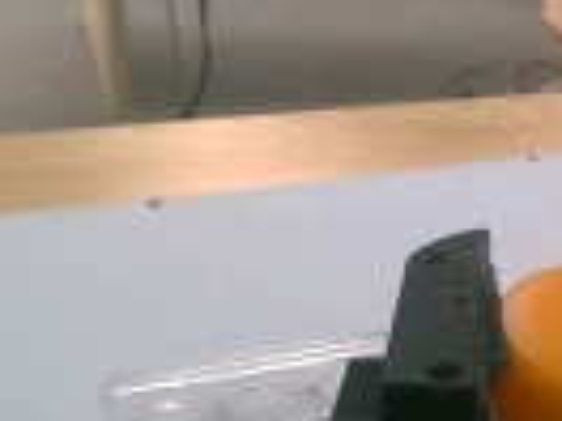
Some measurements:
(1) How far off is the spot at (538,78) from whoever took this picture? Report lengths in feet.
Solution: 7 feet
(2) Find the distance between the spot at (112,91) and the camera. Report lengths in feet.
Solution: 6 feet
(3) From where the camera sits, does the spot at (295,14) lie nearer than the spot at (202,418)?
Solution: no
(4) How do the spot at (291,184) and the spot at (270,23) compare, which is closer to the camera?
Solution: the spot at (291,184)
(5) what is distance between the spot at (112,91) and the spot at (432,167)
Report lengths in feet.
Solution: 4 feet
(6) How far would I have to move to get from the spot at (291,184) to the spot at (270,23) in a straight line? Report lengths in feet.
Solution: 6 feet
